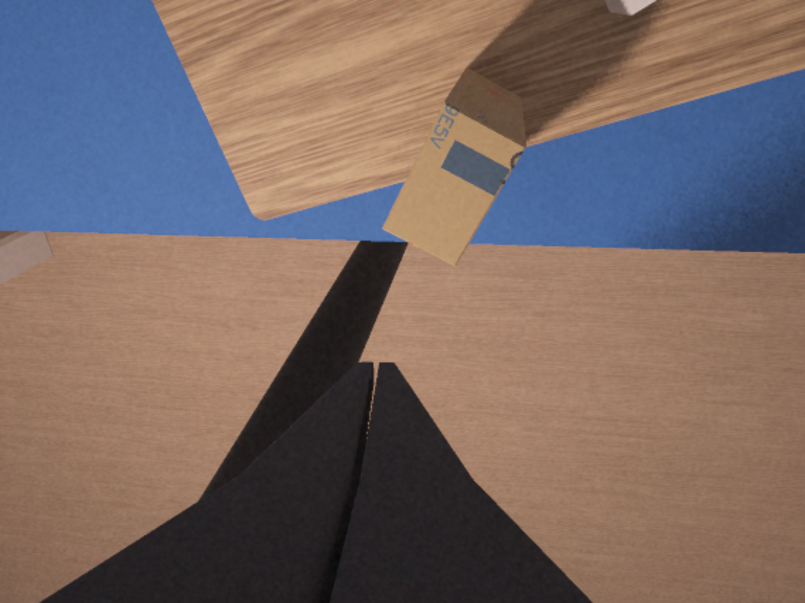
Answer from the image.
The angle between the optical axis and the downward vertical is 30°.
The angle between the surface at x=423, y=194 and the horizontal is 0°.
